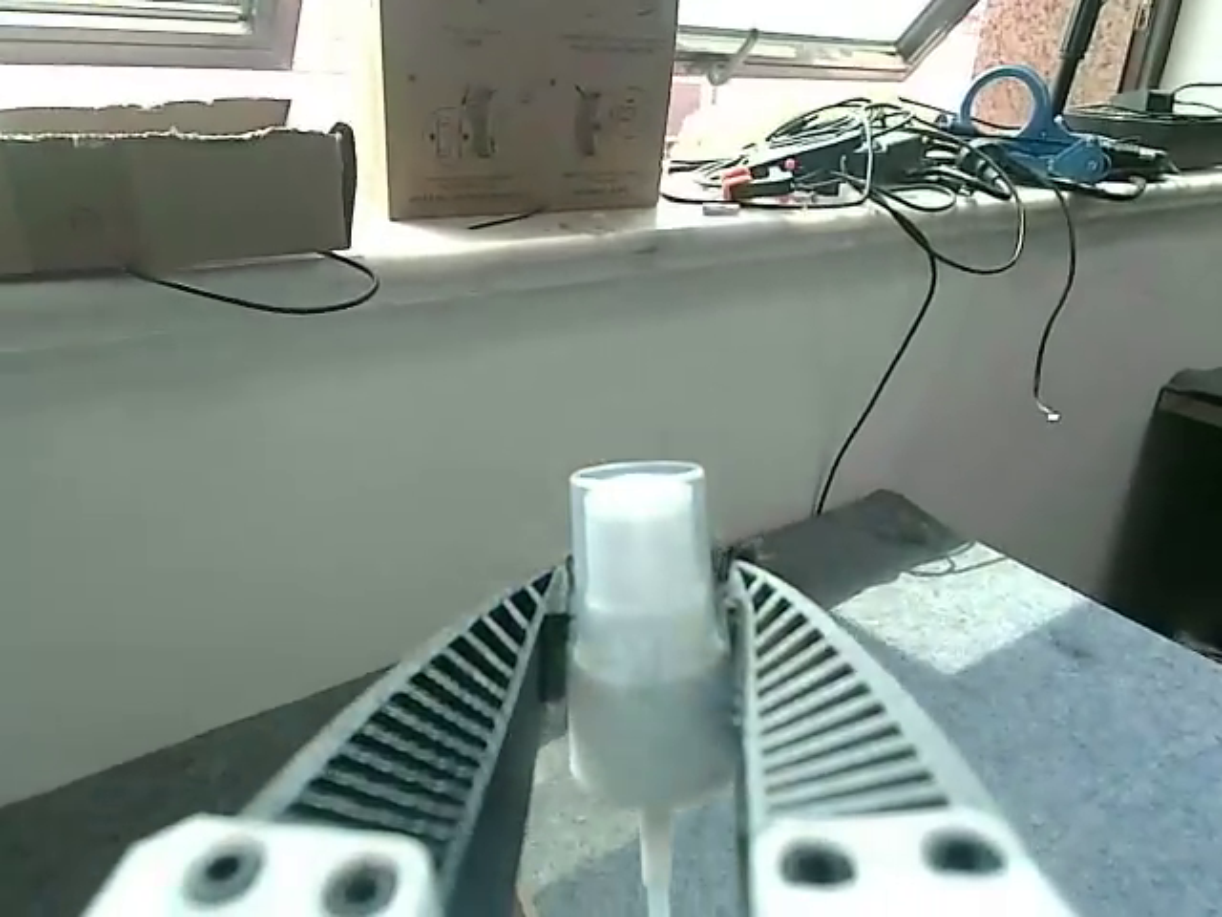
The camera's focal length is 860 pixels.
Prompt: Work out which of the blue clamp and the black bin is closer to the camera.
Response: the blue clamp

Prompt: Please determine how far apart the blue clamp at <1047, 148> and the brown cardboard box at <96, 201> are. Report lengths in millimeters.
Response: 766 millimetres

